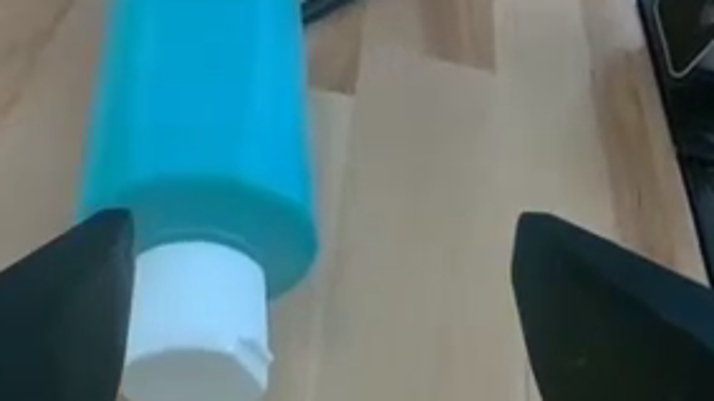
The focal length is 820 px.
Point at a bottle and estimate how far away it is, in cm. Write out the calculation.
Pixel: (198, 139)
Edges: (91, 125), (305, 111)
Size in pixels = sqrt((305 - 91)^2 + (125 - 111)^2) = 214 px
Physical size: about 4.5 cm
Depth = focal length * physical size / size in pixels = 820 * 4.5 / 214 = 17.2 cm
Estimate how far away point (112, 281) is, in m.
0.09
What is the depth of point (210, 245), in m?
0.15
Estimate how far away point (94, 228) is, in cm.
9.8
